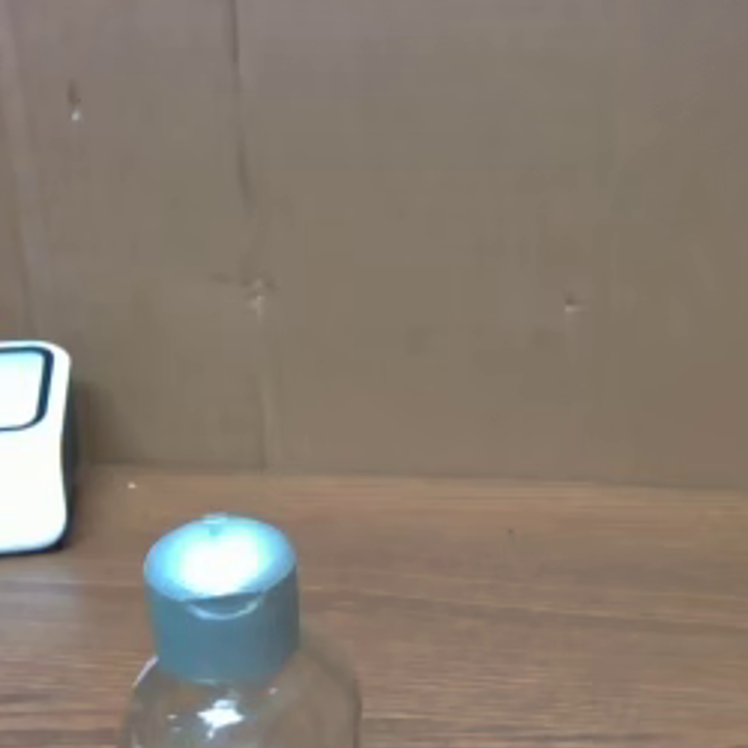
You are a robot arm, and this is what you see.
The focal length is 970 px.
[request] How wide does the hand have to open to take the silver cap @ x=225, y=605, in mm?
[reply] 29 mm
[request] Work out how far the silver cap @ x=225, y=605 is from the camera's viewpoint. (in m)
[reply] 0.191 m
